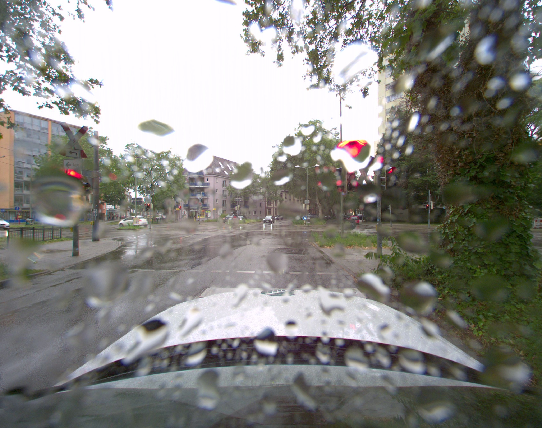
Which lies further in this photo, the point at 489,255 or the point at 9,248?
the point at 9,248

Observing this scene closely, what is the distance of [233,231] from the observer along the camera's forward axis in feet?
98.9

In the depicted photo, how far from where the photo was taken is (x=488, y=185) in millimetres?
23906

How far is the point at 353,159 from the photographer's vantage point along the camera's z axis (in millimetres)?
6859

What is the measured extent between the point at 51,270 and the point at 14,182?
59.8 metres

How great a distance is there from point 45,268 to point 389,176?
35.8 ft

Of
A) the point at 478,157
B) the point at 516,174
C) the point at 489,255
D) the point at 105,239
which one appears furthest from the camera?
the point at 478,157

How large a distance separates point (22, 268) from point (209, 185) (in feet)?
164

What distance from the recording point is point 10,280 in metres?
4.63

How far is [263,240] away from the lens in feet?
36.5

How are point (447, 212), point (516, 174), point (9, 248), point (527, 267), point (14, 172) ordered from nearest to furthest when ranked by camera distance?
point (527, 267) → point (9, 248) → point (516, 174) → point (447, 212) → point (14, 172)

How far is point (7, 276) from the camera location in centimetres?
490

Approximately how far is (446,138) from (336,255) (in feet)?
16.1

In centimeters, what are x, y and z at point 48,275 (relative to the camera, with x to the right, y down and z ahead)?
(-593, 164, 532)

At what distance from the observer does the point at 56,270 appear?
5.65 meters

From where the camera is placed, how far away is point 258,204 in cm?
6982

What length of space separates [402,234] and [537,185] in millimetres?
32479

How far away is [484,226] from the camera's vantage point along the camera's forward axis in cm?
2281

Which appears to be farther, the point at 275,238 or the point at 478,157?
the point at 478,157

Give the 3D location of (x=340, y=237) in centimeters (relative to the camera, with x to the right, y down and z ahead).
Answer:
(369, 135, 1146)

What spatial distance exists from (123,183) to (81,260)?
30.6 m

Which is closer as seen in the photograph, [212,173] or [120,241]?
[120,241]

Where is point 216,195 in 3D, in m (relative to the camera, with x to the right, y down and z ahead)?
(-15.73, -4.67, 54.26)
